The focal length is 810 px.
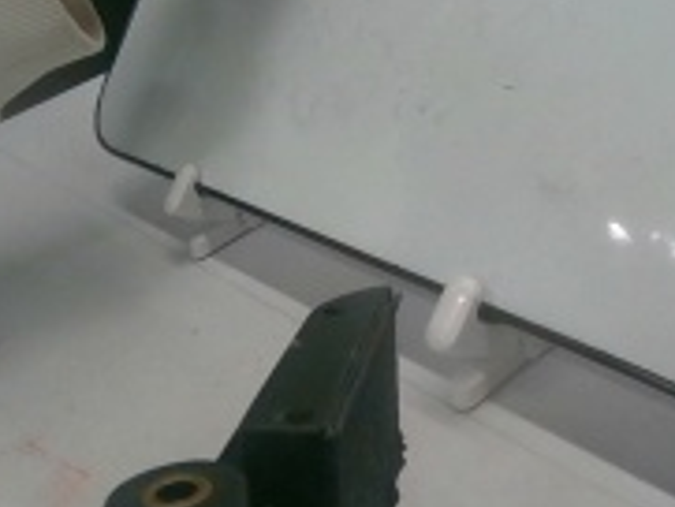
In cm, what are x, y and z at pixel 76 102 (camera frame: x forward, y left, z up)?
(59.7, 17.0, 10.0)

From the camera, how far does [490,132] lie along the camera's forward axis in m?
0.244

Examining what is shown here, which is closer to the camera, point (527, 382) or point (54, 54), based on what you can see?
point (527, 382)

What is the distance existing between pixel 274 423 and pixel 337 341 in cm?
1.8

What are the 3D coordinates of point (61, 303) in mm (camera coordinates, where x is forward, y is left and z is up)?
(379, 116, -23)

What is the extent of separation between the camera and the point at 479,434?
0.759 feet

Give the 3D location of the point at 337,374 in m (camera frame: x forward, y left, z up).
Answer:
(0.083, 0.000, -0.012)

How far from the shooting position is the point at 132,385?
0.311 metres

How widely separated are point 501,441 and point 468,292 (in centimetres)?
4.4

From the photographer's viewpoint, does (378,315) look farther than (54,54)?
No

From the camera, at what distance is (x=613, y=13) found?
220 mm

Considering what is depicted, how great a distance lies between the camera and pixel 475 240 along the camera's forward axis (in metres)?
0.238

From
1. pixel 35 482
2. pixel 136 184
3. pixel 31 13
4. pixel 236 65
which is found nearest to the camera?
pixel 35 482

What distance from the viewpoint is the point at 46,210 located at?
46.6 centimetres

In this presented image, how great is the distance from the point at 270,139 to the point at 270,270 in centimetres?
5.4

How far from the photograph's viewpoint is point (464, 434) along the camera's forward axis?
234 millimetres

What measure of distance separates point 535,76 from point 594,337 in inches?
3.26

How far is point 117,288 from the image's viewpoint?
0.373m

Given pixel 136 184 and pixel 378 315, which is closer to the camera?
pixel 378 315

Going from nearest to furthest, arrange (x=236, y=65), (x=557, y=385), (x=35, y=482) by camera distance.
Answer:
(x=557, y=385) → (x=35, y=482) → (x=236, y=65)

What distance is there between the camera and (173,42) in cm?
40.9

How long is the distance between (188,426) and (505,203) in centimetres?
13.0

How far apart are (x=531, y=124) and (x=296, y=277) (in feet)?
0.439
